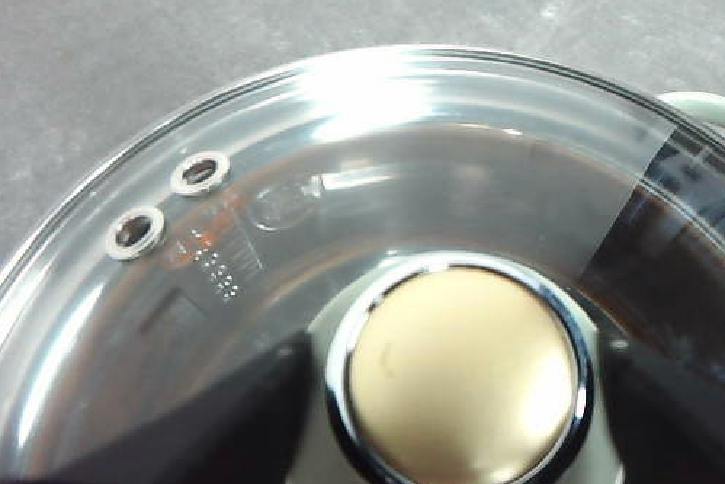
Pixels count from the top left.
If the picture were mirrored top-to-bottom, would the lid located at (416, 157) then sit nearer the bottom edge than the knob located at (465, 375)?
yes

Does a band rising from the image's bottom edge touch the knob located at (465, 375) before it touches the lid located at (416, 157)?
yes

